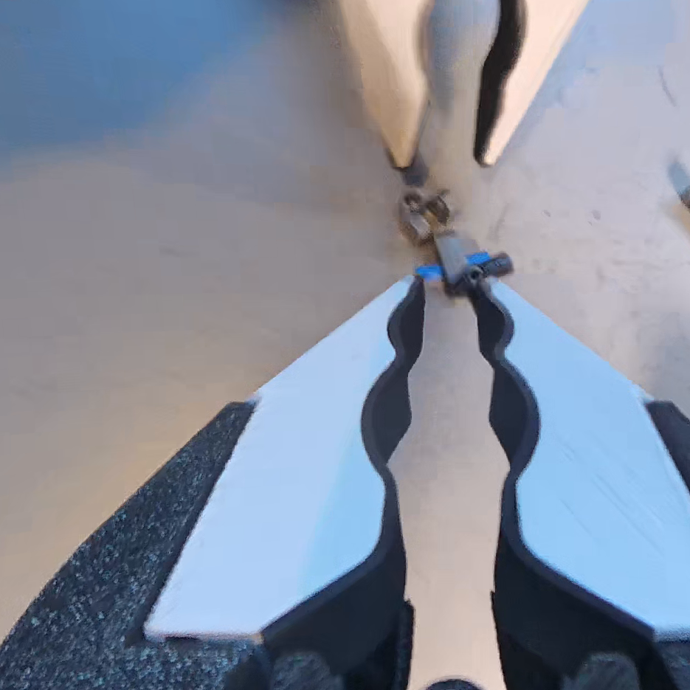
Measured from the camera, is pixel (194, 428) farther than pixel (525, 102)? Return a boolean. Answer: True
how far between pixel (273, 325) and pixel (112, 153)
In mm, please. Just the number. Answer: 70
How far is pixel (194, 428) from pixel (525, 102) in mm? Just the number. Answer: 132
